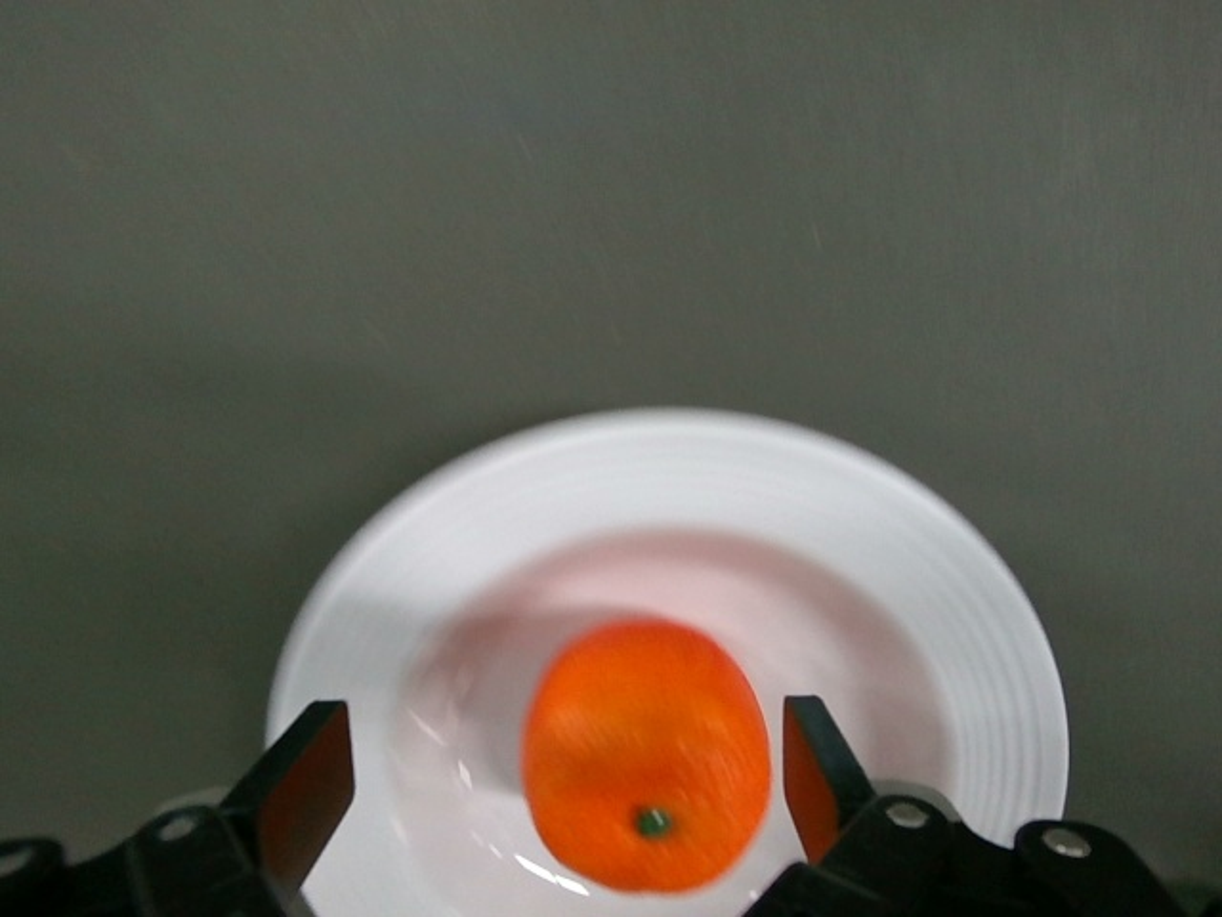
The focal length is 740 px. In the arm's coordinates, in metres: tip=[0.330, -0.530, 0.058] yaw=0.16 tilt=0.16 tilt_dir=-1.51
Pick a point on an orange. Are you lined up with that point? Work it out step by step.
Orange: pixel (646, 768)
Spot straight below the gripper: (572, 726)
Gap right in the picture: about 0.017 m
Gap up in the picture: about -0.007 m
Picture right, in the arm's axes = (cos(yaw), sin(yaw)) = (cos(0.16), sin(0.16)) = (0.987, 0.159)
Picture up, in the arm's axes = (-sin(yaw), cos(yaw)) = (-0.159, 0.987)
Move = gap right * picture right + gap up * picture up = 0.017 * (0.987, 0.159) + (-0.007) * (-0.159, 0.987) = (0.018, -0.004) m
New position = tip + move = (0.330, -0.530) + (0.018, -0.004) = (0.348, -0.534) m
Length of the move = sqrt(0.018^2 + (-0.004)^2) = 0.018 m
Lined up (within 0.02 m)? 0.018 < 0.02, so yes
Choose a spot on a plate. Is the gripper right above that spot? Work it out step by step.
Plate: pixel (753, 530)
Spot straight below the gripper: (572, 726)
Gap right in the picture: about 0.046 m
Gap up in the picture: about 0.036 m
Picture right, in the arm's axes = (cos(yaw), sin(yaw)) = (cos(0.16), sin(0.16)) = (0.987, 0.159)
Picture up, in the arm's axes = (-sin(yaw), cos(yaw)) = (-0.159, 0.987)
Move = gap right * picture right + gap up * picture up = 0.046 * (0.987, 0.159) + 0.036 * (-0.159, 0.987) = (0.040, 0.043) m
New position = tip + move = (0.330, -0.530) + (0.040, 0.043) = (0.370, -0.487) m
Length of the move = sqrt(0.040^2 + 0.043^2) = 0.059 m
Lined up (within 0.02 m)? 0.059 >= 0.02, so no
